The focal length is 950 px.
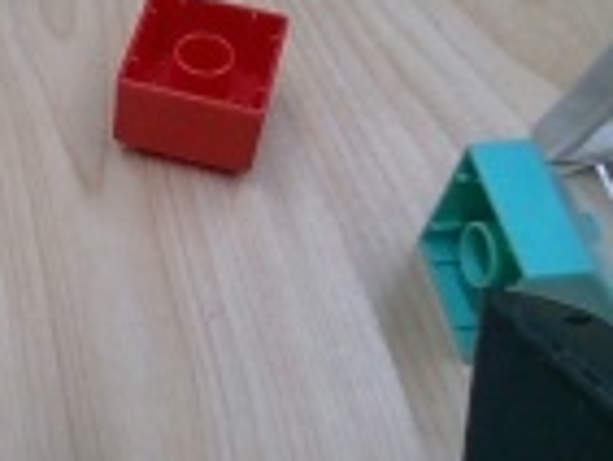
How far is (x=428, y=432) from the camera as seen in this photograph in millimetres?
186

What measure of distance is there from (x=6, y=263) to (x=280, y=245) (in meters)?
0.058

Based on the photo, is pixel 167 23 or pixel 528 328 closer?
pixel 528 328

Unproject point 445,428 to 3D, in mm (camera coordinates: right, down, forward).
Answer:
(26, 38, 188)

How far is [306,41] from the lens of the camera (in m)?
0.246

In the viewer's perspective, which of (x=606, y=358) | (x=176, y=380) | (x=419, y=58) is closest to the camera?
(x=606, y=358)

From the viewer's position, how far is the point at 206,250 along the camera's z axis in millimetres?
200

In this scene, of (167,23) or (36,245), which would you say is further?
(167,23)

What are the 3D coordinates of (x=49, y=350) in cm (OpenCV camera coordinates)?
(-5.0, 2.3, 17.8)

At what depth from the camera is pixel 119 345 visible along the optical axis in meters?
0.182

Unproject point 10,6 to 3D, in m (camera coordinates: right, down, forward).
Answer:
(-0.074, -0.056, 0.232)

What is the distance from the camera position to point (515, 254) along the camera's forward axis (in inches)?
6.98

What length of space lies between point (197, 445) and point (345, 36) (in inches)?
4.76

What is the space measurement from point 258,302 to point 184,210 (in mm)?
27

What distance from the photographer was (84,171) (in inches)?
8.11

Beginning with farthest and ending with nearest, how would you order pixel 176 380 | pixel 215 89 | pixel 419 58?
pixel 419 58
pixel 215 89
pixel 176 380

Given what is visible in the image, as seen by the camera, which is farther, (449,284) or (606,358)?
(449,284)

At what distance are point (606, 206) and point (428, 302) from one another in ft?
0.175

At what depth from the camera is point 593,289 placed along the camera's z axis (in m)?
0.181

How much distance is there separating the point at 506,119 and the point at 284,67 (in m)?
0.055

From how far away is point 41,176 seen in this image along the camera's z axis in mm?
202

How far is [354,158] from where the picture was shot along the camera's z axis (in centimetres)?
22.5

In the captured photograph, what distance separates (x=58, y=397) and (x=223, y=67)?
0.263 ft
